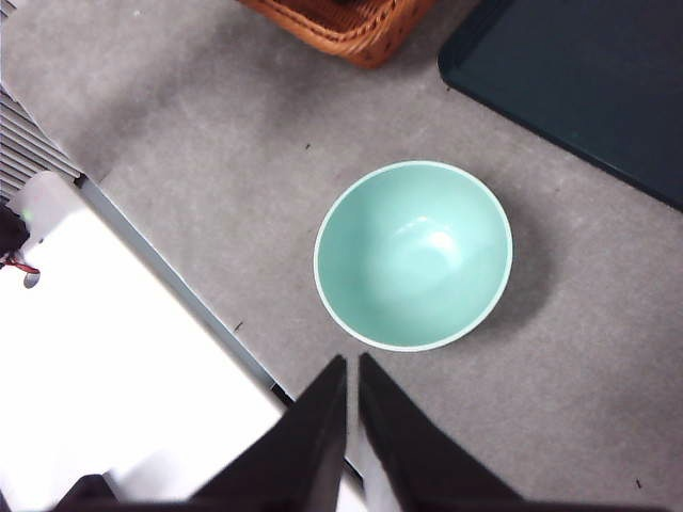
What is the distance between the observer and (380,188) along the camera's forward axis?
0.34 metres

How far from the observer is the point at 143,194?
447mm

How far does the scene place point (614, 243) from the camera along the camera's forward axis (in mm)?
306

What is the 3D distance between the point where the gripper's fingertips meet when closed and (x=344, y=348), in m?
0.22

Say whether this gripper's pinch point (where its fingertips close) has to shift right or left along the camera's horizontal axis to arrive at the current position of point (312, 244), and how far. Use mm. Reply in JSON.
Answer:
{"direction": "left", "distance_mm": 31}

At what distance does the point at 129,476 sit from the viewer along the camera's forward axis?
0.36 metres

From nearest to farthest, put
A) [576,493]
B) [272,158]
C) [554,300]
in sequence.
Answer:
1. [576,493]
2. [554,300]
3. [272,158]

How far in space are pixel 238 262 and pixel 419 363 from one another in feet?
0.55

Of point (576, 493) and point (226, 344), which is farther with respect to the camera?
point (226, 344)

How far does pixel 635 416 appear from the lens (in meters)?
0.27

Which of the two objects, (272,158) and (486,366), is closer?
(486,366)

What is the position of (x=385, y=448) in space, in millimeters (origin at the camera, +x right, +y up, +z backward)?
(6, -32, -80)

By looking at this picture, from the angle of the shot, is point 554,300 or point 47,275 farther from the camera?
point 47,275

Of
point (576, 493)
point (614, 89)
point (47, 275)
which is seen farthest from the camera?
point (47, 275)

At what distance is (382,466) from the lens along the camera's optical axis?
83 millimetres

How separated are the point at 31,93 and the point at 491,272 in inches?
21.80

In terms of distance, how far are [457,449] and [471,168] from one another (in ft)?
0.99

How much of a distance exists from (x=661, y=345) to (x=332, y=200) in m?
0.24

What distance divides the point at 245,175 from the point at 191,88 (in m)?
0.13

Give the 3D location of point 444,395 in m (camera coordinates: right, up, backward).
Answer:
(0.061, -0.090, -0.310)

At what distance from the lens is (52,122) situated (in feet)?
1.72

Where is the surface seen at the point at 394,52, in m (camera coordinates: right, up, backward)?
(0.038, 0.171, -0.409)

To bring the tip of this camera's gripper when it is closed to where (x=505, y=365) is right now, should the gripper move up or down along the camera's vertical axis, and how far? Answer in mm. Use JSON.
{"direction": "down", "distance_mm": 40}

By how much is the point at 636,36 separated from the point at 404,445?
1.232ft

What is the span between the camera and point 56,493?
371 millimetres

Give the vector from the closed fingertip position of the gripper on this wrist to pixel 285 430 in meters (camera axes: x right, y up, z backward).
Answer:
(-0.012, -0.001, 0.039)

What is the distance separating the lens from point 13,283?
46.0 centimetres
